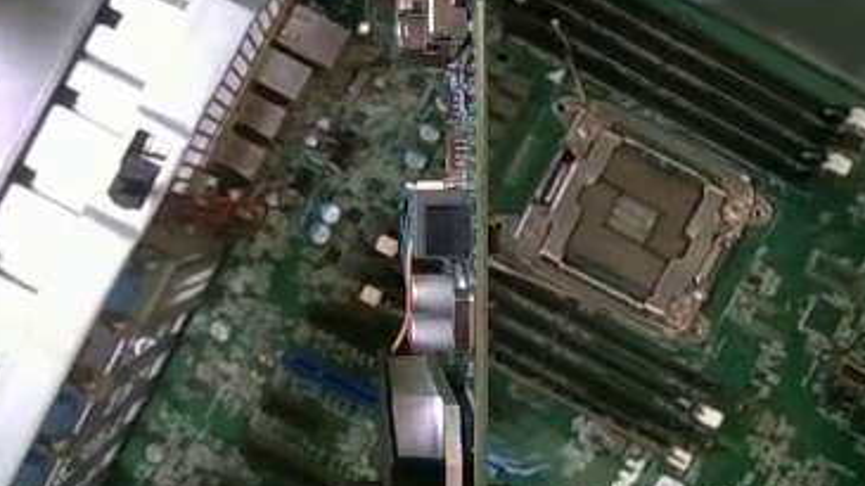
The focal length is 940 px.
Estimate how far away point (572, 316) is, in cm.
38.6
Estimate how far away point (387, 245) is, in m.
0.37
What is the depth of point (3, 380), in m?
0.24
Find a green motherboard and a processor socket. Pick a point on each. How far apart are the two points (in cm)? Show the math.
Green motherboard: pixel (695, 458), depth ≈ 39.0 cm
Processor socket: pixel (631, 226), depth ≈ 38.7 cm
Gap in the image plane ≈ 10.1 cm
Depth gap = 39.0 − 38.7 = 0.3 cm
Total distance = √(gap in the image plane² + depth gap²) = √(10.1² + 0.3²) = 10.1 cm
